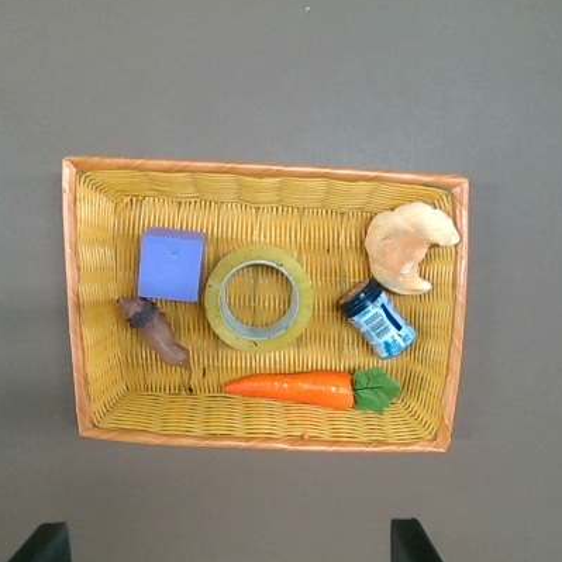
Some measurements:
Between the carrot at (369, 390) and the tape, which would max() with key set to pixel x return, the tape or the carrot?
the carrot
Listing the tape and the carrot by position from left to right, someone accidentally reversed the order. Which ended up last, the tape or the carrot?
the tape
